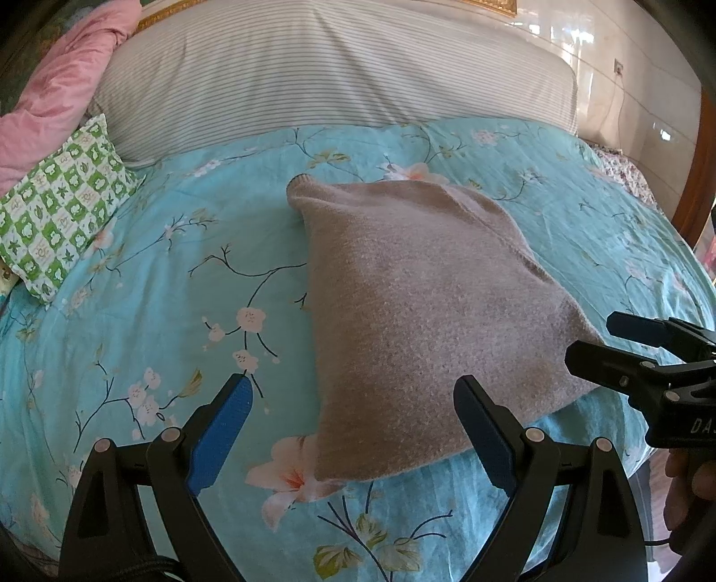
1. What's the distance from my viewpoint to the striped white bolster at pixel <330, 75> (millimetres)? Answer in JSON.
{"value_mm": 416}
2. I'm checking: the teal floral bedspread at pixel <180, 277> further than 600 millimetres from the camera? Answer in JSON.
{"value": false}
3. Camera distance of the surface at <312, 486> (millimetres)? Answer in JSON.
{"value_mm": 143}
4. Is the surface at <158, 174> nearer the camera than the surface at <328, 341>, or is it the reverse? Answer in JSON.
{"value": "surface at <328, 341>"}
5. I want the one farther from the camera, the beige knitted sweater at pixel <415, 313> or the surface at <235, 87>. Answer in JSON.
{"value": "surface at <235, 87>"}
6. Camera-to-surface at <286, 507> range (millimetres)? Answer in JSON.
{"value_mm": 133}
